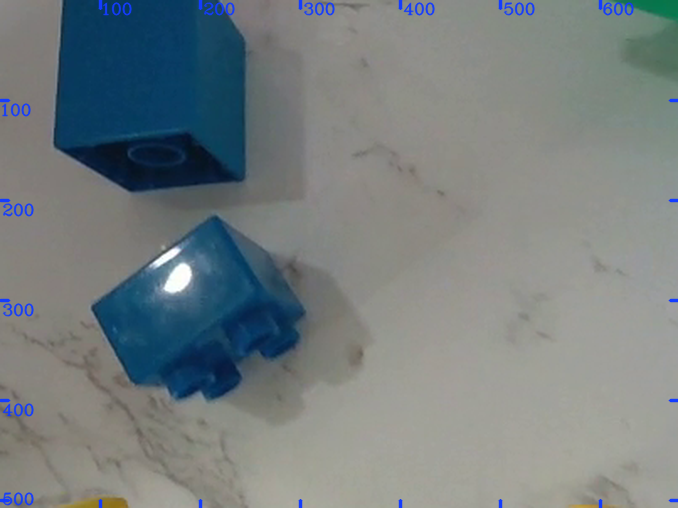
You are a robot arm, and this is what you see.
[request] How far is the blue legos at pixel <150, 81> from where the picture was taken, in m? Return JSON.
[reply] {"estimate_m": 0.138}
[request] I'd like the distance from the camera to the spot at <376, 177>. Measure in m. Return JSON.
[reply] {"estimate_m": 0.156}
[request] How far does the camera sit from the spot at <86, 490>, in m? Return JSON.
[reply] {"estimate_m": 0.155}
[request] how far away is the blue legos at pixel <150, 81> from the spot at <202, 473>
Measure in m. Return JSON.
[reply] {"estimate_m": 0.087}
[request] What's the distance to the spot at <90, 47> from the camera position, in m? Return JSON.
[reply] {"estimate_m": 0.144}
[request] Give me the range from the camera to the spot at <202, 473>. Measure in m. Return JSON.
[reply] {"estimate_m": 0.150}
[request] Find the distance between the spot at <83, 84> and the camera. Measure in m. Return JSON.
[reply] {"estimate_m": 0.142}
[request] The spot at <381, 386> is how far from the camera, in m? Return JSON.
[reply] {"estimate_m": 0.146}
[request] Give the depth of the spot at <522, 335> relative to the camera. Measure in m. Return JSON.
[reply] {"estimate_m": 0.142}
